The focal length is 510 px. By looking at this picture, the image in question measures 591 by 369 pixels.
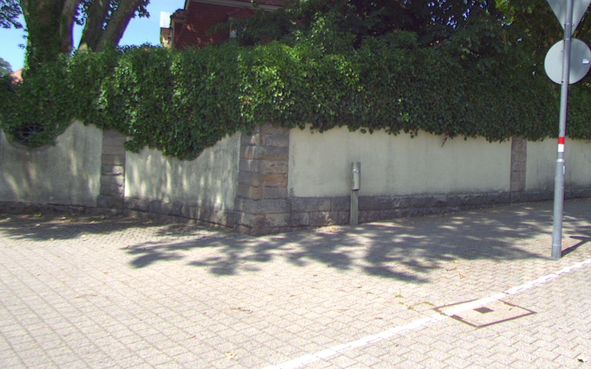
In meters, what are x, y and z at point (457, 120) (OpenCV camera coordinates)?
(3.26, -1.25, 10.02)

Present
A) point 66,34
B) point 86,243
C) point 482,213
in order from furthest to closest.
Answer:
point 66,34
point 482,213
point 86,243

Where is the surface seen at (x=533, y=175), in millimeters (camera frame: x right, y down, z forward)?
(5664, -210, 11859)

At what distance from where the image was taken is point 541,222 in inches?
357

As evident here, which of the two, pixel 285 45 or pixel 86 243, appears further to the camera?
pixel 285 45

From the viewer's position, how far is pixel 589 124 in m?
12.7

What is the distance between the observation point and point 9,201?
11243mm

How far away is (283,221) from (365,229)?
1.39m

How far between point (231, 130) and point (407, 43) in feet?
12.3

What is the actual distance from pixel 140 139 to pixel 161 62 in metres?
1.61

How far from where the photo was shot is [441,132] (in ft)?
33.3

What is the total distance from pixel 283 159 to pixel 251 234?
128 centimetres

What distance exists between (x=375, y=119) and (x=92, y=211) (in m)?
6.22

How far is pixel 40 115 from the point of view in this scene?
11.1 metres

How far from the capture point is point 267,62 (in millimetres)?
8100

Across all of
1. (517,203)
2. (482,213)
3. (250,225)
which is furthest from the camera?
(517,203)

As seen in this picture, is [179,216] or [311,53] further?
[179,216]

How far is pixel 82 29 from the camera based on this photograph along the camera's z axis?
14638 millimetres

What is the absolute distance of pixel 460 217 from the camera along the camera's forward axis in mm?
9676

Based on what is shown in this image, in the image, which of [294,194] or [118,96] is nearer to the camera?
[294,194]

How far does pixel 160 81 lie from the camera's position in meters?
9.82

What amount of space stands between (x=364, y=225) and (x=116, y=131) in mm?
5582

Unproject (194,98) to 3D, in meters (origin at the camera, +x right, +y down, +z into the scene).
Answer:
(-1.80, -1.50, 9.12)
